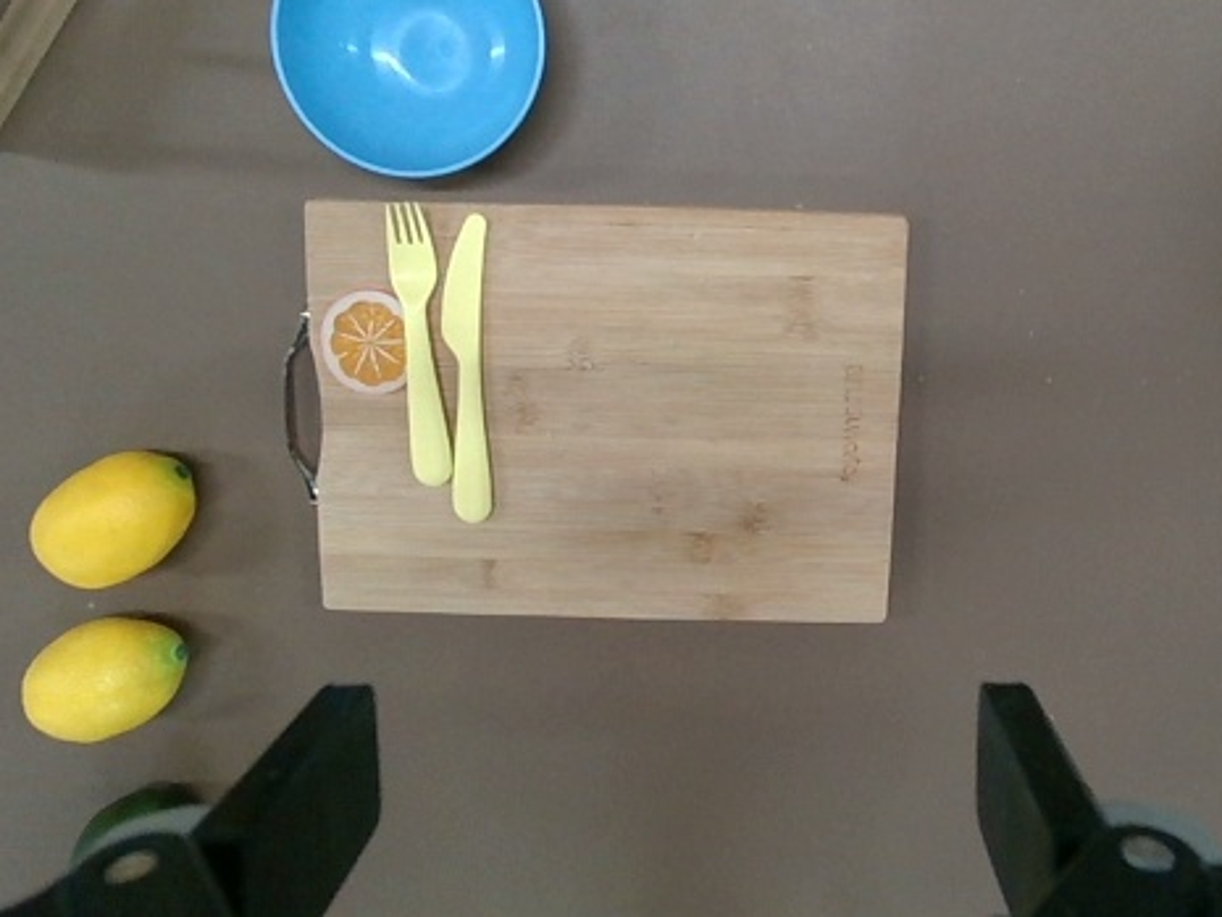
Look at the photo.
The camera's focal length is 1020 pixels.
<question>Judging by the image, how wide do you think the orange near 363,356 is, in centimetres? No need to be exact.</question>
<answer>Approximately 5 centimetres</answer>
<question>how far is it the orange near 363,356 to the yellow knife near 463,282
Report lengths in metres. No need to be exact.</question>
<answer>Approximately 0.07 metres</answer>
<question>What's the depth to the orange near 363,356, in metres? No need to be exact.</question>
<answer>Approximately 0.56 metres</answer>
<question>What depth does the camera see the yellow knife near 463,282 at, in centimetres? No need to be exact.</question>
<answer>Approximately 55 centimetres</answer>
